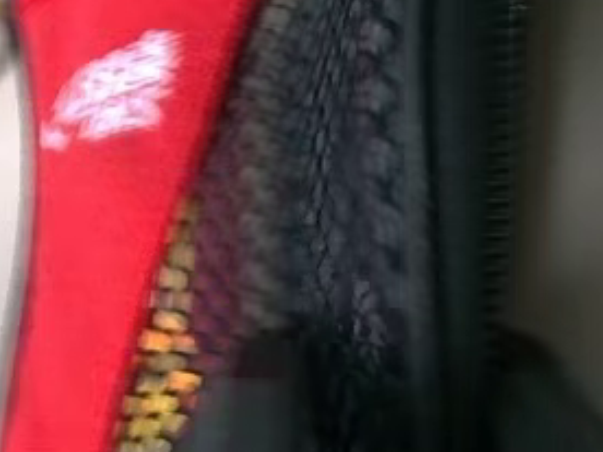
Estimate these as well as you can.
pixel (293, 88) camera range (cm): 10.8
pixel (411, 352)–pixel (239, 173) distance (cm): 4.6
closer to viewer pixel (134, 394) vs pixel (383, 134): pixel (383, 134)
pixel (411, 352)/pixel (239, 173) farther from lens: pixel (239, 173)
